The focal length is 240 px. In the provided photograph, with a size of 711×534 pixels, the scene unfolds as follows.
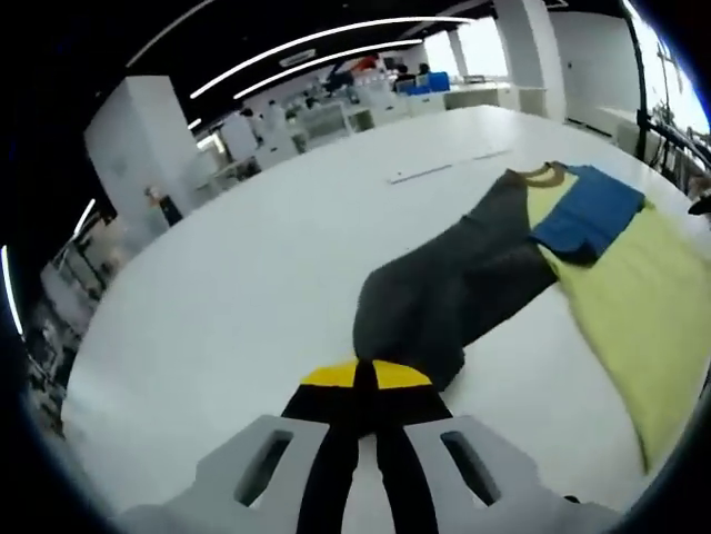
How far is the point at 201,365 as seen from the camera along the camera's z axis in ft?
0.716

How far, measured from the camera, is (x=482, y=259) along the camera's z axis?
209 mm

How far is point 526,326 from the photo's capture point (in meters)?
0.155

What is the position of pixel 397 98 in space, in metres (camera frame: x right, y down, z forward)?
(0.309, -1.582, 1.870)

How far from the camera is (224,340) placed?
239 millimetres

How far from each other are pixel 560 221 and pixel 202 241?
0.736 metres

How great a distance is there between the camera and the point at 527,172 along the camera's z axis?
0.309 metres

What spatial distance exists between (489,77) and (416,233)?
5376 mm

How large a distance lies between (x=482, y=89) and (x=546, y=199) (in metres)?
2.800

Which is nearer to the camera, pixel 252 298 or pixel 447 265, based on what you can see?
pixel 447 265

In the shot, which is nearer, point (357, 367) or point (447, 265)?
point (357, 367)

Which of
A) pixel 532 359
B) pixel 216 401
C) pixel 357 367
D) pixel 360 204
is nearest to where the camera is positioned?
pixel 357 367

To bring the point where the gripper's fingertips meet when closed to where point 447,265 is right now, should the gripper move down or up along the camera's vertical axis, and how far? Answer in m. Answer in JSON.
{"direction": "up", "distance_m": 0.048}

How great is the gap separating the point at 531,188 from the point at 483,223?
0.414 ft

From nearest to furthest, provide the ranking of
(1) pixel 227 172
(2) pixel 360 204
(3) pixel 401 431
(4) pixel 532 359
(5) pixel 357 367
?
(3) pixel 401 431
(5) pixel 357 367
(4) pixel 532 359
(2) pixel 360 204
(1) pixel 227 172

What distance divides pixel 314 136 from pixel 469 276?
6.997ft

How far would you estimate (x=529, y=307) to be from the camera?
0.541ft

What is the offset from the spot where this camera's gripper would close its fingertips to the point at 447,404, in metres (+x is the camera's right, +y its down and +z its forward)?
(0.060, 0.048, 0.012)

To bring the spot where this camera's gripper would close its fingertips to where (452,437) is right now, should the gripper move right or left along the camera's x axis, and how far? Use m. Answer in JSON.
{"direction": "right", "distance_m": 0.029}

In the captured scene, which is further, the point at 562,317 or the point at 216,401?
the point at 216,401

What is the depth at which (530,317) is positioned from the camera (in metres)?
0.158

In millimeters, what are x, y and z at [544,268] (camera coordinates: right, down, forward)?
(169, 6, 175)

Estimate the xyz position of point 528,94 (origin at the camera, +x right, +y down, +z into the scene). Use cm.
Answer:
(269.5, -277.8, 242.1)

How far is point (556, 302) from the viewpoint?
0.156 metres

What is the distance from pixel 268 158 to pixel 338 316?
7.057 feet

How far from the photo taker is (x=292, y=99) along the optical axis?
4.900 meters

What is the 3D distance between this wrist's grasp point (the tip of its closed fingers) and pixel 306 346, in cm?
10.2
